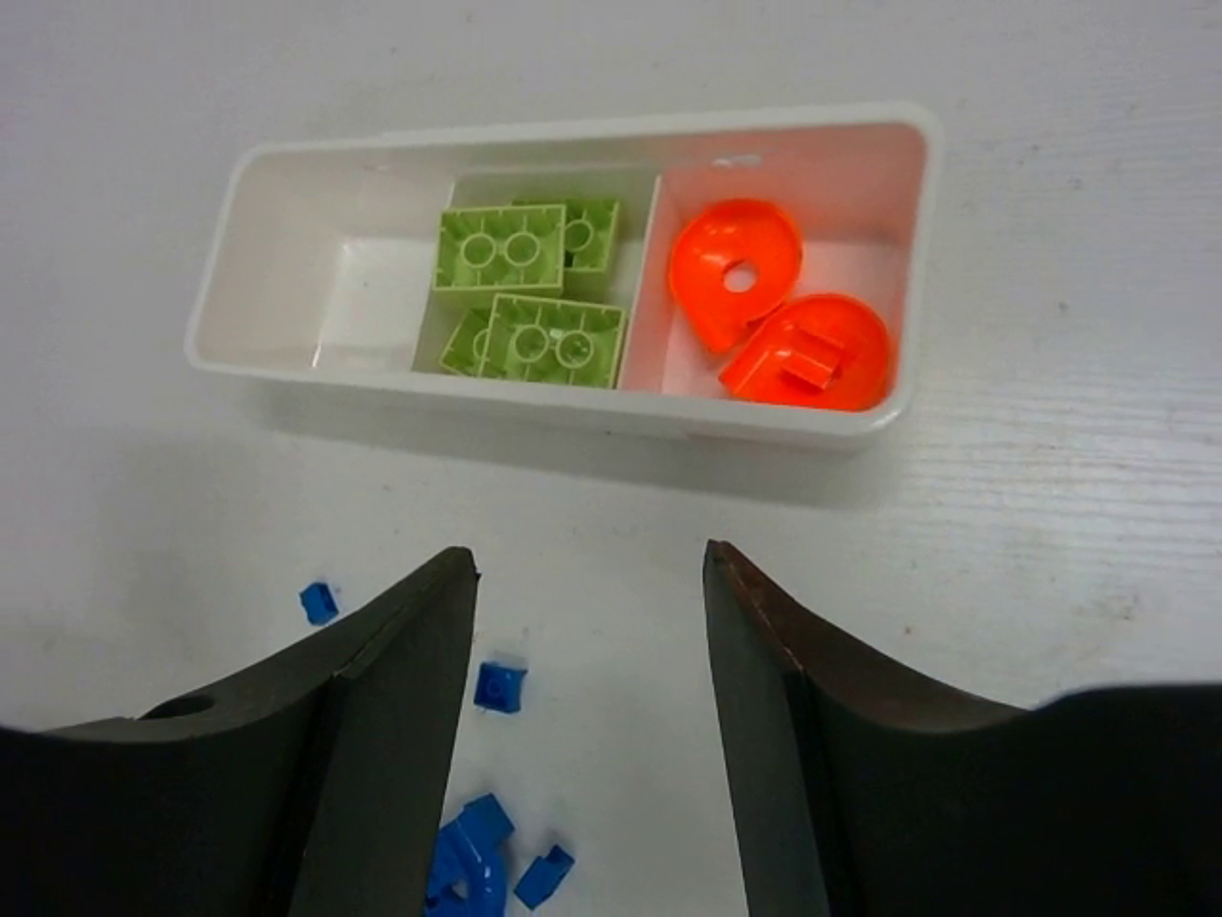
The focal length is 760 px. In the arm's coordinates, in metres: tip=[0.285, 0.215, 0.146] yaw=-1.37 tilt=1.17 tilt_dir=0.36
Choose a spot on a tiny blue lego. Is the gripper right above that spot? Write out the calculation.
Tiny blue lego: pixel (541, 879)
Where the gripper would land: (733, 608)
Error right in the image ≈ -0.068 m
Error up in the image ≈ -0.088 m
Image right, in the arm's axes = (cos(yaw), sin(yaw)) = (cos(-1.37), sin(-1.37)) = (0.199, -0.980)
Image up, in the arm's axes = (-sin(yaw), cos(yaw)) = (0.980, 0.199)
Move = error right × image right + error up × image up = -0.068 × (0.199, -0.980) + (-0.088) × (0.980, 0.199) = (-0.100, 0.049) m
Goal = tip + move = (0.285, 0.215) + (-0.100, 0.049) = (0.185, 0.264) m
Distance to move = √((-0.100)² + 0.049²) = 0.111 m
Lined up (within 0.02 m)? 0.111 ≥ 0.02, so no
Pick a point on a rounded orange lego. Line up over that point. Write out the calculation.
Rounded orange lego: pixel (736, 258)
Where the gripper would land: (733, 608)
Error right in the image ≈ 0.013 m
Error up in the image ≈ 0.122 m
Image right, in the arm's axes = (cos(yaw), sin(yaw)) = (cos(-1.37), sin(-1.37)) = (0.199, -0.980)
Image up, in the arm's axes = (-sin(yaw), cos(yaw)) = (0.980, 0.199)
Move = error right × image right + error up × image up = 0.013 × (0.199, -0.980) + 0.122 × (0.980, 0.199) = (0.122, 0.012) m
Goal = tip + move = (0.285, 0.215) + (0.122, 0.012) = (0.407, 0.227) m
Distance to move = √(0.122² + 0.012²) = 0.123 m
Lined up already (within 0.02 m)? 0.123 ≥ 0.02, so no
